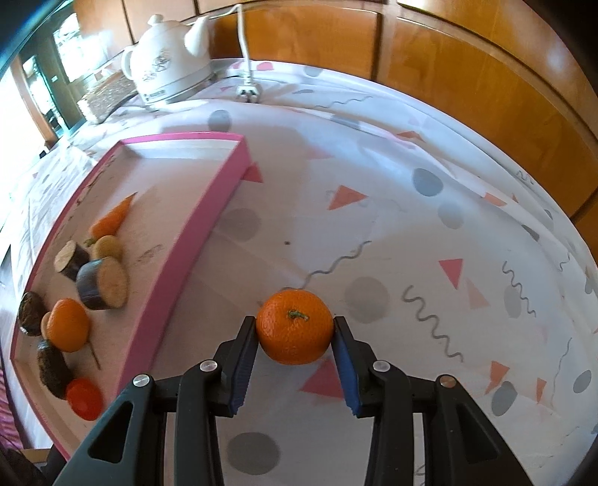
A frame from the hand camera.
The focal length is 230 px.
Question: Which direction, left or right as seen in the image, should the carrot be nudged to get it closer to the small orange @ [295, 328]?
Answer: right

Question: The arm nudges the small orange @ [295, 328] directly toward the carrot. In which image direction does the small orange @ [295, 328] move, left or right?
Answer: left

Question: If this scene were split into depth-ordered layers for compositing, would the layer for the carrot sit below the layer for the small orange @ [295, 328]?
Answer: yes

